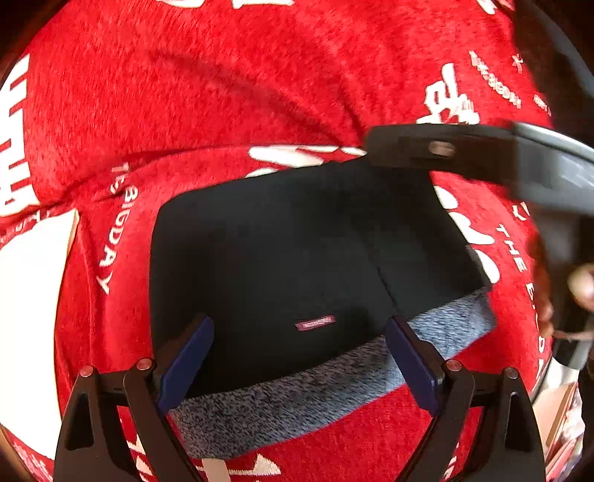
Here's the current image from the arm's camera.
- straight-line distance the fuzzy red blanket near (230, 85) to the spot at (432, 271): 28.4 cm
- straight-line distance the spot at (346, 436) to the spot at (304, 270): 13.7 cm
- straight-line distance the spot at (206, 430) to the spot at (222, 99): 30.9 cm
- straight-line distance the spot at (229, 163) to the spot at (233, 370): 25.2 cm
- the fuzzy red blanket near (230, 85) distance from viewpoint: 20.8 cm
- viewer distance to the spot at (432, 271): 15.4 cm
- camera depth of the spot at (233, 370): 10.2 cm
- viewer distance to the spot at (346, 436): 13.3 cm
